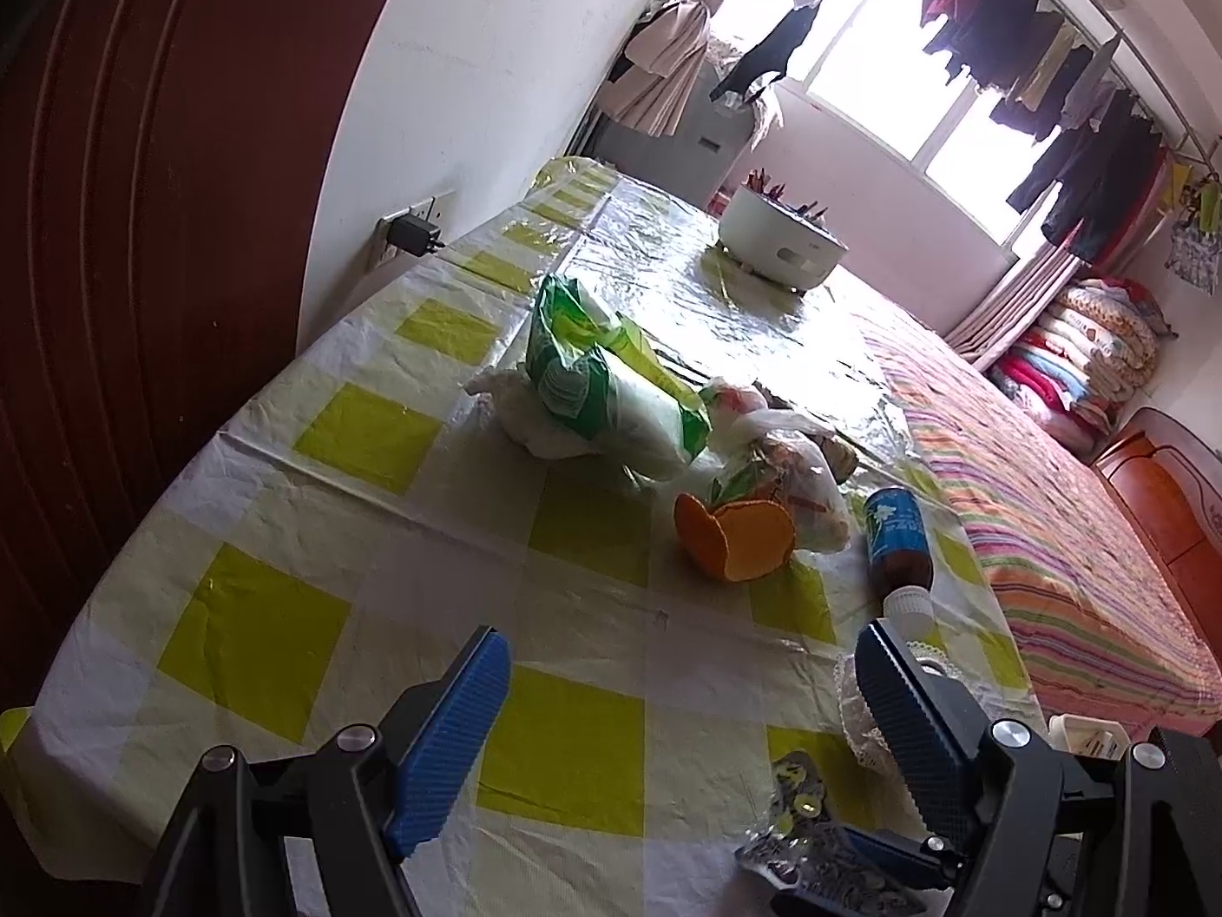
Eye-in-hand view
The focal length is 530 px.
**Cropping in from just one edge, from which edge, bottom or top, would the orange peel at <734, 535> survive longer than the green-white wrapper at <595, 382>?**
top

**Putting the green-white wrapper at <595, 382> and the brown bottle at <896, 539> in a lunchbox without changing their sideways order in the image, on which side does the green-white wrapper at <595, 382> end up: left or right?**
left

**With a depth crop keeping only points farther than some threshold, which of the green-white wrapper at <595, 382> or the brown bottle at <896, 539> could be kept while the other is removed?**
the brown bottle

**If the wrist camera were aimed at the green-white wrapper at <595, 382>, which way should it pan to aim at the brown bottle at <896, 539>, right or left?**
right

